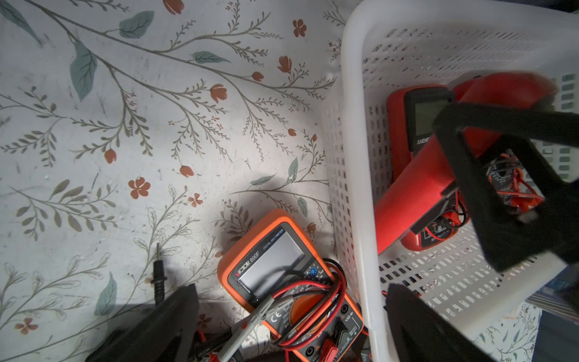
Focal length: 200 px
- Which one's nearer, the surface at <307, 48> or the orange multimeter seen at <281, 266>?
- The orange multimeter seen at <281, 266>
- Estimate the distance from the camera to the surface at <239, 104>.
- 197 mm
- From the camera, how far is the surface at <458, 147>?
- 111 mm
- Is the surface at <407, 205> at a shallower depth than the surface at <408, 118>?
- Yes
